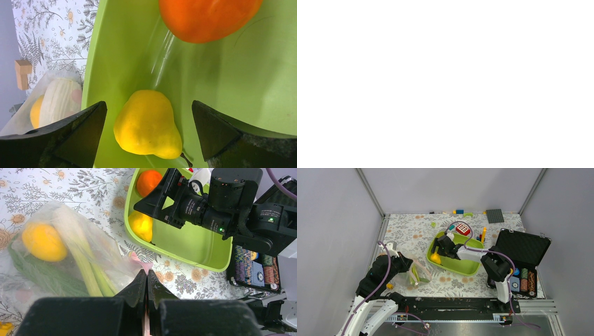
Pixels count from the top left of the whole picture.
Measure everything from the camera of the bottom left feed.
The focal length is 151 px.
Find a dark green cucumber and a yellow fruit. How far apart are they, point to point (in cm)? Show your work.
Dark green cucumber: at (35, 273), depth ≈ 29.0 cm
Yellow fruit: at (43, 241), depth ≈ 26.5 cm
Gap across the image ≈ 7.0 cm
Depth gap = 29.0 − 26.5 = 2.5 cm
Straight-line distance = √(gap across the image² + depth gap²) = √(7.0² + 2.5²) = 7.4 cm
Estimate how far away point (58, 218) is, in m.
0.281
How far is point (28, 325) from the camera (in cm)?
3.0
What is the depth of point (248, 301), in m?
0.564
